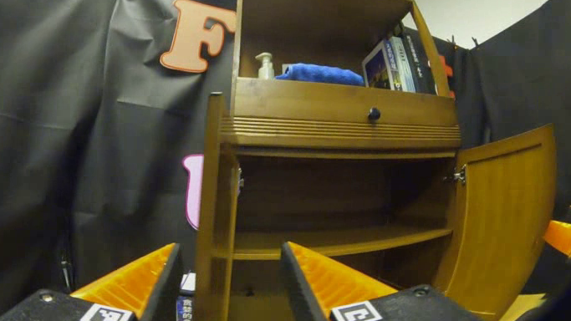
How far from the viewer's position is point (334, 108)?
0.50 meters

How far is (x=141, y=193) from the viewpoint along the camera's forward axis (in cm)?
66.0

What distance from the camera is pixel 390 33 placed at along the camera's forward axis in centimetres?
79.8

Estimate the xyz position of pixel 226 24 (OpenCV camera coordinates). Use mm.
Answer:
(-201, -569, 854)

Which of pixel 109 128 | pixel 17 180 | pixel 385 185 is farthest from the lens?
pixel 385 185

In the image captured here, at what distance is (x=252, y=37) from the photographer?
804 millimetres

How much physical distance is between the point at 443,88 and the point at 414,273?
1.961ft

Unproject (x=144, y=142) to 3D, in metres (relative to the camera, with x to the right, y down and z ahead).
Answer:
(-0.394, -0.048, 0.675)

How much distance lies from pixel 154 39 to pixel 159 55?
0.252ft

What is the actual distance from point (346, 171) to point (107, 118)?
2.377 feet

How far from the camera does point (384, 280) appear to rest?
2.668 ft

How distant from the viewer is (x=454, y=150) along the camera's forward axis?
573 millimetres

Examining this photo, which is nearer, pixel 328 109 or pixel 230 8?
pixel 328 109

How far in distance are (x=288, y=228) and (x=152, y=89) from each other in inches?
24.24

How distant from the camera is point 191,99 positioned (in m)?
0.78

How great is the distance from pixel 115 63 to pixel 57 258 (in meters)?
0.66

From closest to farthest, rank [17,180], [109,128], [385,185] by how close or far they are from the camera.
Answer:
[17,180] → [109,128] → [385,185]

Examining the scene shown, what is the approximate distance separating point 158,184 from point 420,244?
0.79 metres

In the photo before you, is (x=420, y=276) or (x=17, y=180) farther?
(x=420, y=276)

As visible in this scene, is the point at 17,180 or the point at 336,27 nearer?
the point at 17,180

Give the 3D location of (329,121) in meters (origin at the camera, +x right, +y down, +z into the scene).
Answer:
(0.084, -0.080, 0.492)

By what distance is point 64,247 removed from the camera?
0.48 m

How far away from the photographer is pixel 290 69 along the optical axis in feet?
1.76
